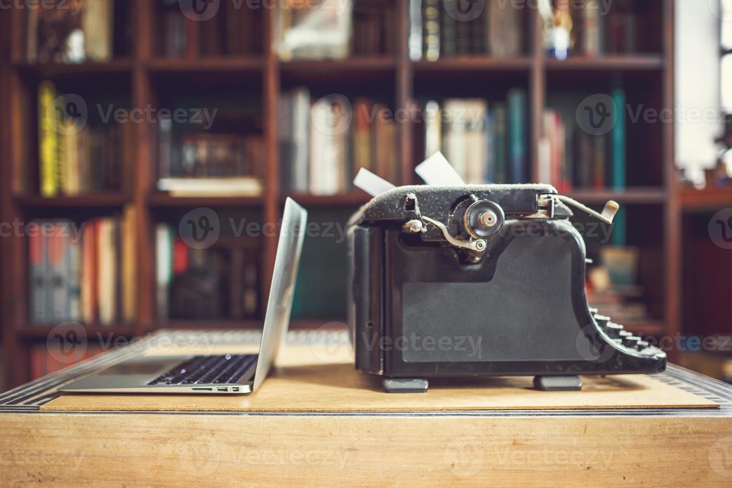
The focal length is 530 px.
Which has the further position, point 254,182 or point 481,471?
point 254,182

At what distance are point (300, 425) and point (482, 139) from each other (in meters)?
1.42

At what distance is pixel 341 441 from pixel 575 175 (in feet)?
5.05

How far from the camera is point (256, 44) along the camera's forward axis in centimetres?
195

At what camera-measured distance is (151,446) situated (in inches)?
25.7

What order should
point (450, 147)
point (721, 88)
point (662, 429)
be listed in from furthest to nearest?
point (721, 88), point (450, 147), point (662, 429)

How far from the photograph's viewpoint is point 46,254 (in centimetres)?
186

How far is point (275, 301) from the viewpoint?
77 centimetres

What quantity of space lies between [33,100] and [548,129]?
6.22 ft

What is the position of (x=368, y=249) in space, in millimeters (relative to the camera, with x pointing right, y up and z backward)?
(4, -8, -766)

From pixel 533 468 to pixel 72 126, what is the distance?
6.52ft

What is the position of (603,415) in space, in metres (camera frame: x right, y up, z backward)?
(0.30, -0.21, -0.66)

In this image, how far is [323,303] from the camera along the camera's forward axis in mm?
2193

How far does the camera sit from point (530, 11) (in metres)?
1.79

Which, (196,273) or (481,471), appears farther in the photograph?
(196,273)

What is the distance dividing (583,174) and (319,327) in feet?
3.57

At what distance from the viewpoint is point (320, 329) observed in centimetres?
187

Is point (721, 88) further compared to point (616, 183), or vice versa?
point (721, 88)

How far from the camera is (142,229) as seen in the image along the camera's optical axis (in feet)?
5.93

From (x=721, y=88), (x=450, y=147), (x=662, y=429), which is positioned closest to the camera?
(x=662, y=429)

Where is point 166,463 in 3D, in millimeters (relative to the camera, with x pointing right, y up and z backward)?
(-247, -273, -652)

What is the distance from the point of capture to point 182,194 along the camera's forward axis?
186 centimetres

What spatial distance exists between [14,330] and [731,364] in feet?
8.22
